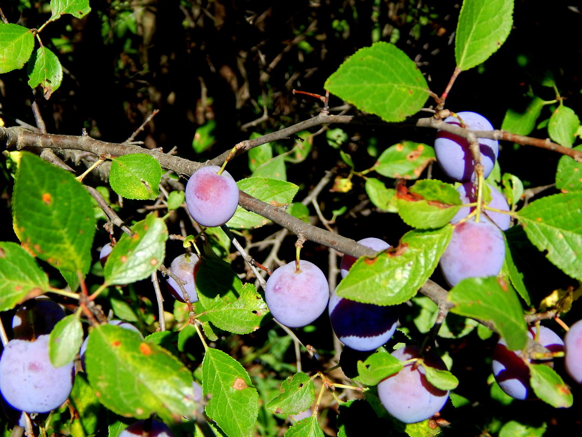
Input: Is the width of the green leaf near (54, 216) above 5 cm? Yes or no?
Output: no
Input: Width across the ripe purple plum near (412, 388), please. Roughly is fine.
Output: 3 cm
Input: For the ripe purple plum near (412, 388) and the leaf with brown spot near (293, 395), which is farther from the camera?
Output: the leaf with brown spot
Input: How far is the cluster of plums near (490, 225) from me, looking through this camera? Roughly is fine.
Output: 20 cm
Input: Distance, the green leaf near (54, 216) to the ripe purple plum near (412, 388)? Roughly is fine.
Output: 14 cm
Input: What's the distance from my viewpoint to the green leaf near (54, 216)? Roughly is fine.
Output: 18 cm
